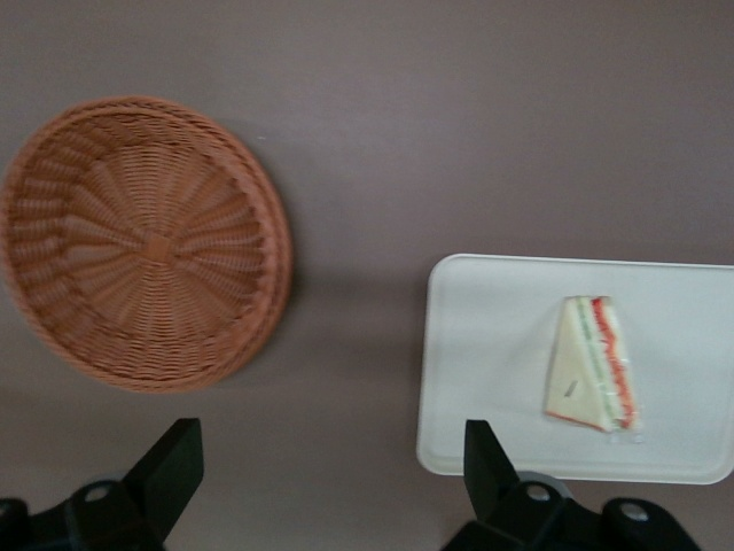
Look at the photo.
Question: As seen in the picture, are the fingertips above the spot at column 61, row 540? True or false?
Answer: true

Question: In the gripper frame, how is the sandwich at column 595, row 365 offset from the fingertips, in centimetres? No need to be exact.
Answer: right by 27 centimetres, down by 10 centimetres and forward by 33 centimetres

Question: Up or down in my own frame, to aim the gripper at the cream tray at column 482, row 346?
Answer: down

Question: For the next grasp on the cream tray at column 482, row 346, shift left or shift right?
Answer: right

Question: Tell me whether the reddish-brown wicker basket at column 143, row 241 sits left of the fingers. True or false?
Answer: true

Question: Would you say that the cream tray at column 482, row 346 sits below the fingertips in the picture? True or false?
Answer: false

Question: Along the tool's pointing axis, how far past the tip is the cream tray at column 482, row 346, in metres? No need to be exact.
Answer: 0.33 metres

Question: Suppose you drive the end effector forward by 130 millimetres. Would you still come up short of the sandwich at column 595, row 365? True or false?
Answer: true

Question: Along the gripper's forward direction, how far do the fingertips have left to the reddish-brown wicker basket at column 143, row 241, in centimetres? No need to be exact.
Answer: 32 centimetres

